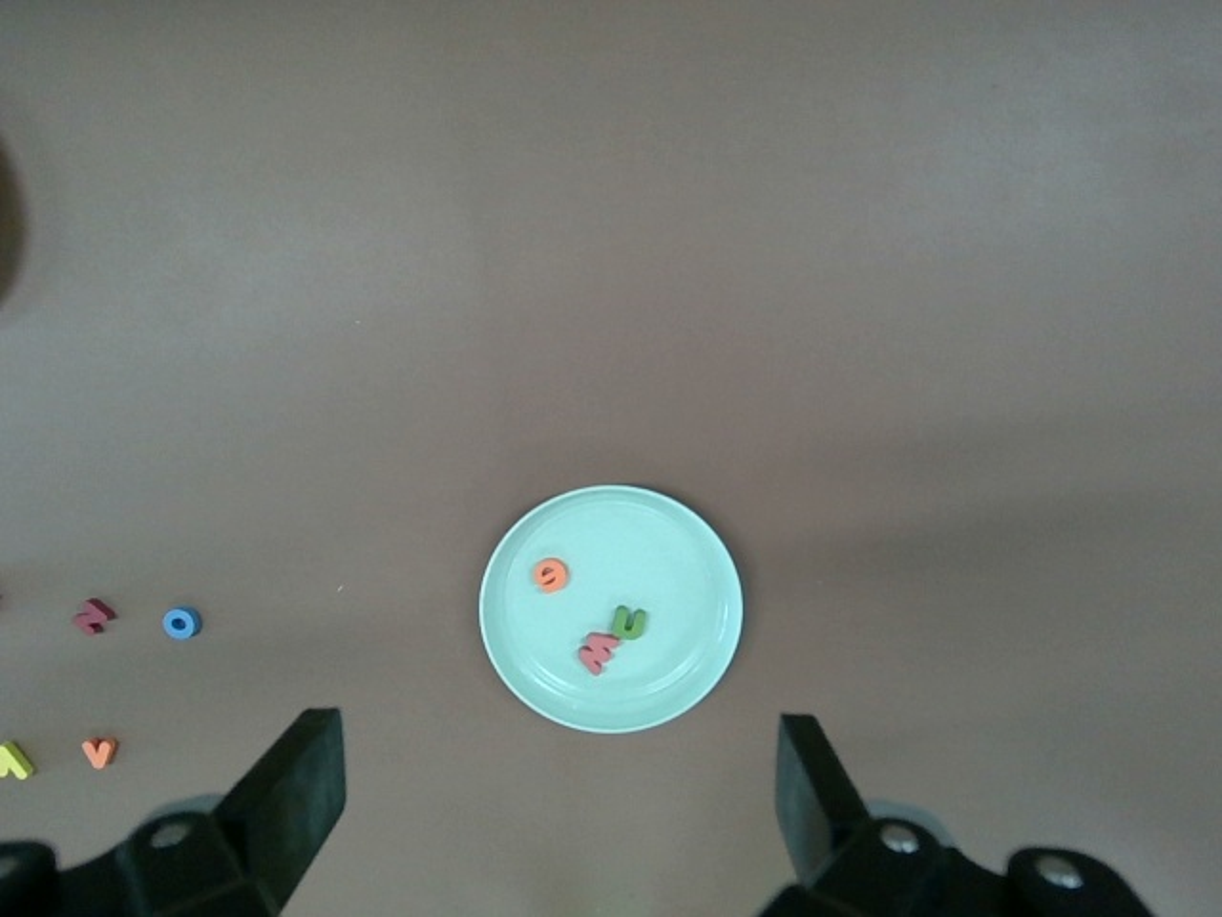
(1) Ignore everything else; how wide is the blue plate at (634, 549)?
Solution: Around 19.8 centimetres, I'd say.
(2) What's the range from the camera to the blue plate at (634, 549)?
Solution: That's 56.7 centimetres.
